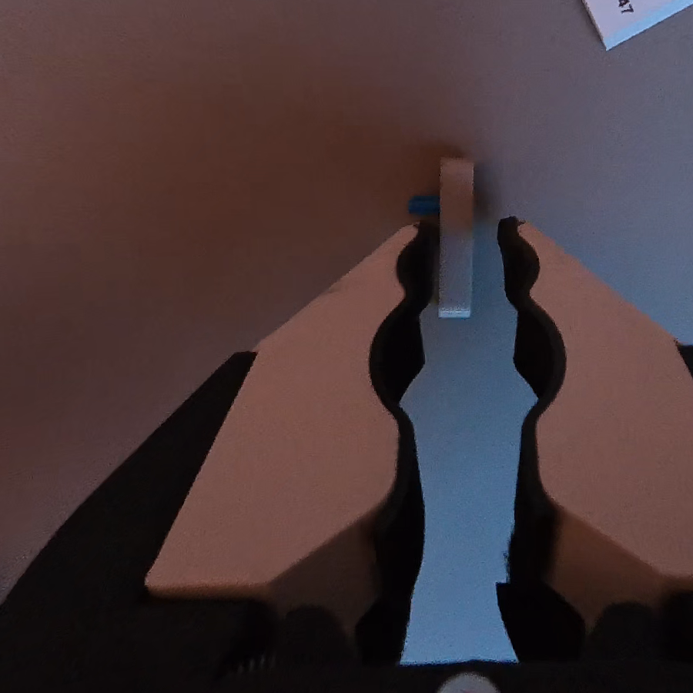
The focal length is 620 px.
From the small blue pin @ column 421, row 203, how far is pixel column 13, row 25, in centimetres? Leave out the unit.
10.5
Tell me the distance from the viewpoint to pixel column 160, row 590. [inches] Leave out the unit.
2.8
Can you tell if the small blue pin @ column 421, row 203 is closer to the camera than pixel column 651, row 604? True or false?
false
